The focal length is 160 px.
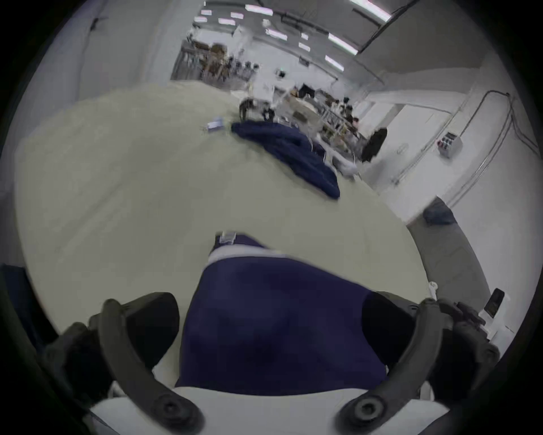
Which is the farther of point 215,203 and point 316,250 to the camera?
point 316,250

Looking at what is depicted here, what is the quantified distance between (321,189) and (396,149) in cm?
343.6

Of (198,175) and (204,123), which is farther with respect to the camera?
(204,123)

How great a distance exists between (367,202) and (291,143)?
0.449m

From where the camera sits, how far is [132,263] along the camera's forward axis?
124mm

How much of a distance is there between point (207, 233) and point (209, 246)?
0.059 ft

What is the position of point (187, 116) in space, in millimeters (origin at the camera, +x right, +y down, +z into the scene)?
(-249, -300, 371)

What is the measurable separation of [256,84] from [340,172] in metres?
0.560

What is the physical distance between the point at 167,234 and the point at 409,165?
320.3cm

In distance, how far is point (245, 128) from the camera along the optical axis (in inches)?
15.96

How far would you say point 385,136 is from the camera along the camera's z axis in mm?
2245

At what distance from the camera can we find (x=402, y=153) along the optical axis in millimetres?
2252

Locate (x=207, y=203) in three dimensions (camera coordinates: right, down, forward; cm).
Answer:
(-9.4, -2.1, 22.4)

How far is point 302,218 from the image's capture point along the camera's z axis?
31.2 centimetres

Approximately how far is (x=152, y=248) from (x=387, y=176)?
11.239ft

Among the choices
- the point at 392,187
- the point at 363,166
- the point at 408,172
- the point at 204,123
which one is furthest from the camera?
the point at 363,166

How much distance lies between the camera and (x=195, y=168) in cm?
25.6

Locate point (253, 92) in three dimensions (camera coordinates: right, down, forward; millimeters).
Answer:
(-73, -511, 521)

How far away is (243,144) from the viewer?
0.398m

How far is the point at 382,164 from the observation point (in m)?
2.782

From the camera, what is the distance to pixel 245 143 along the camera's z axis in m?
0.405

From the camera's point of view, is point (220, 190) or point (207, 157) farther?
point (207, 157)

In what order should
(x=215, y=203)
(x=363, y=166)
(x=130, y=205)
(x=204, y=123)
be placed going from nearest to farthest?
1. (x=130, y=205)
2. (x=215, y=203)
3. (x=204, y=123)
4. (x=363, y=166)
